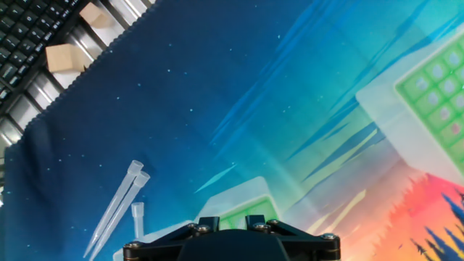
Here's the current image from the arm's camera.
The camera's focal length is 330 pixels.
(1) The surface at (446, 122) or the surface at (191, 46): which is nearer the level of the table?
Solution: The one that's lower is the surface at (191, 46).
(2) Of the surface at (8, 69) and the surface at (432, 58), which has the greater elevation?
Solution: Of the surface at (8, 69) and the surface at (432, 58), the surface at (432, 58) is higher.
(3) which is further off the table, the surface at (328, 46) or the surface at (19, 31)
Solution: Of the surface at (328, 46) and the surface at (19, 31), the surface at (19, 31) is higher.
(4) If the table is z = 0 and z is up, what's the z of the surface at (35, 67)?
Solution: The surface at (35, 67) is 0.7 inches above the table.
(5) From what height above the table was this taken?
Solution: The lens's height over the table is 16.8 inches.
